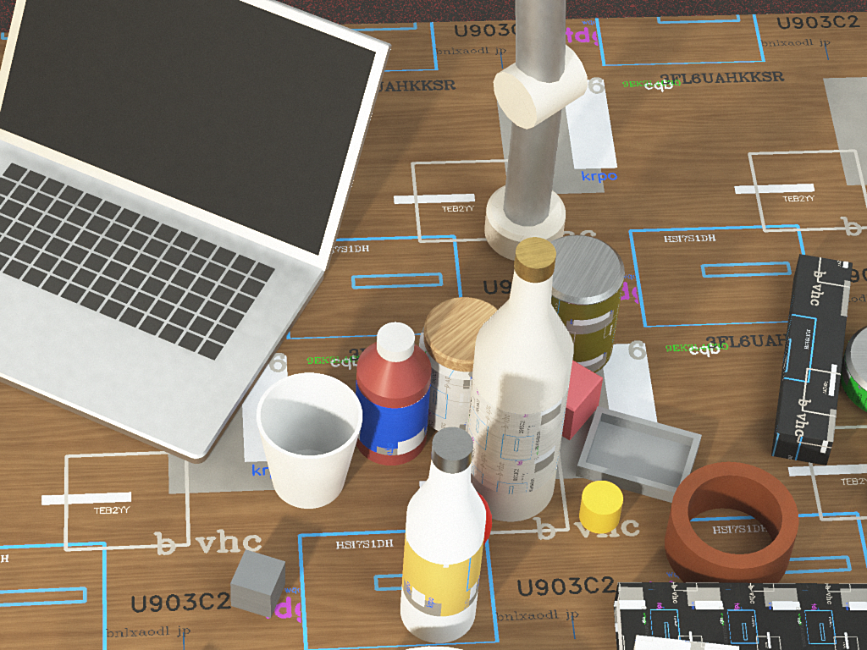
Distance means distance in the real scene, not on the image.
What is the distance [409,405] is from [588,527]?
0.179m

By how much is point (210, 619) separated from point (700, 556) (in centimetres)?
39.1

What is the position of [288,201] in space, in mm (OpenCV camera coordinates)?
(-126, -107, 2333)

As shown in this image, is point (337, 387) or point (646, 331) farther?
point (646, 331)

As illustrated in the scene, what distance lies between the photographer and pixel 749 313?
2346mm

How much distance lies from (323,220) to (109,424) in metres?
0.261

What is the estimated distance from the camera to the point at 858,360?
227.5cm

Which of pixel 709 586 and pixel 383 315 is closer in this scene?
pixel 709 586

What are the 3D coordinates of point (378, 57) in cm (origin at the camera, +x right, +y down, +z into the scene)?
(-4.6, -22.6, 227.0)

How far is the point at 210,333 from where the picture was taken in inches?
90.18

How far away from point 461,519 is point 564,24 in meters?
0.431

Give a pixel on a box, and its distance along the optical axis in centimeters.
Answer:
(812,360), 227.3 centimeters

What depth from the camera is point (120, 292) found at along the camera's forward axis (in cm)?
231.2

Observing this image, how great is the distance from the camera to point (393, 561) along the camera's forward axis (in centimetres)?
217.3

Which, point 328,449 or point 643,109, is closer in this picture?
point 328,449

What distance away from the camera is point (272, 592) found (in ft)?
6.925

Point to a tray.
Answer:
(637, 454)

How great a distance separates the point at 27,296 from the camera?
2.306 metres

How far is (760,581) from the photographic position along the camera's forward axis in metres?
2.149
